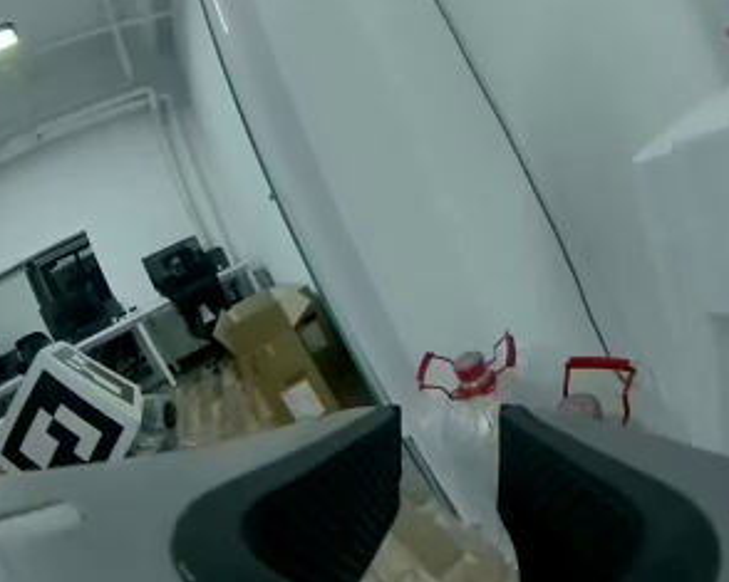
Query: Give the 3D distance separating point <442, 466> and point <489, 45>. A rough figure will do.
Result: about 87 cm
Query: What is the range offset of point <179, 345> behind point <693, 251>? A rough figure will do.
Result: about 371 cm
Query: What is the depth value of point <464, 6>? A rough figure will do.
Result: about 46 cm
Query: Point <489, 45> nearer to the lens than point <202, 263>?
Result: yes
